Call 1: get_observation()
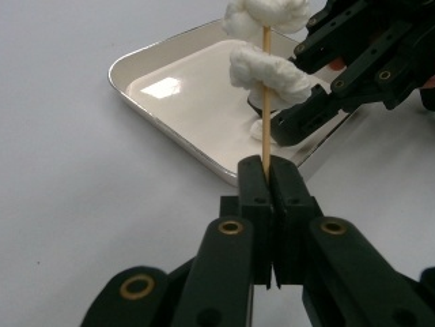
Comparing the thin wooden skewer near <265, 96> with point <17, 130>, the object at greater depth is point <17, 130>.
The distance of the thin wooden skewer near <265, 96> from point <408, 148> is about 5.7 in.
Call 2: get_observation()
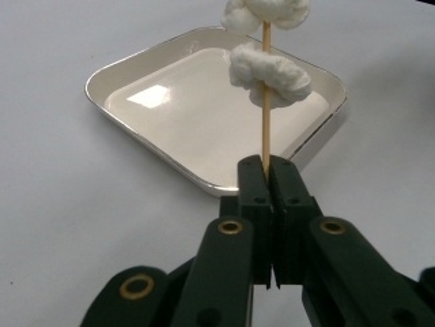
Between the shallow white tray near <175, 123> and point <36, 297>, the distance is 5.0 in.
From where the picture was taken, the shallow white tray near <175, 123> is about 8.3 in away.
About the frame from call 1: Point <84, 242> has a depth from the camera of 5.7 in.
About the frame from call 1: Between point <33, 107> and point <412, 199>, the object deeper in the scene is point <33, 107>.
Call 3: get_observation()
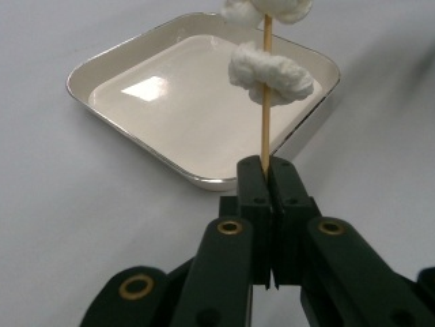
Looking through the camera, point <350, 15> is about 12.2 in away.
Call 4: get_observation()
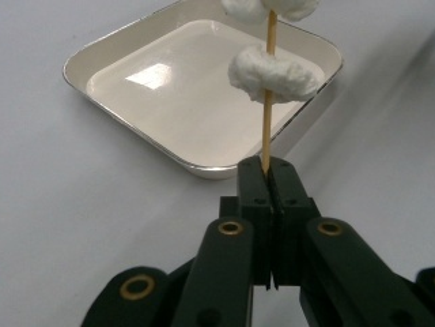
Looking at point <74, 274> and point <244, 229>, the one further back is point <74, 274>.
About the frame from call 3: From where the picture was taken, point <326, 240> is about 2.5 in away.
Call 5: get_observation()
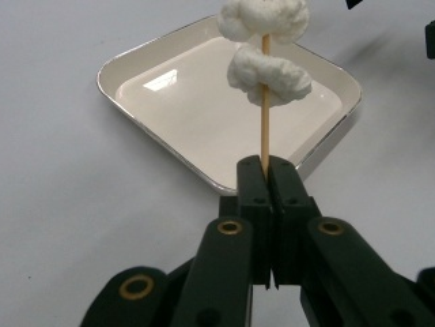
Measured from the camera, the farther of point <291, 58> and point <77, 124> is point <291, 58>.
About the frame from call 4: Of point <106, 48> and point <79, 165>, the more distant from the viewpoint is point <106, 48>.
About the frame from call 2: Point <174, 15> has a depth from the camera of 13.1 in.
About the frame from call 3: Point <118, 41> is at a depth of 10.5 in.
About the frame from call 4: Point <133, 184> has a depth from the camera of 6.4 in.
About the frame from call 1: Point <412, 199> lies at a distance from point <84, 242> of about 7.2 in.
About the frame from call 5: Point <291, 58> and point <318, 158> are 4.0 in apart.
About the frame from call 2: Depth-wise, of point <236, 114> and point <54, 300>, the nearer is point <54, 300>.
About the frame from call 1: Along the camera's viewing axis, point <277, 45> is 10.2 in out.
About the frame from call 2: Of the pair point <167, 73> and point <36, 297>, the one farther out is point <167, 73>.
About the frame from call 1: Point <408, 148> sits 7.8 in from the camera.
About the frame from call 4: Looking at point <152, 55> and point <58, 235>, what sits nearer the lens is point <58, 235>.
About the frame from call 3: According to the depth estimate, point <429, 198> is 6.3 in from the camera.
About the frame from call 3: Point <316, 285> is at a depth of 2.7 in.
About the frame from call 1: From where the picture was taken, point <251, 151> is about 7.4 in away.
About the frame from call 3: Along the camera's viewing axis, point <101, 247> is 5.7 in out.
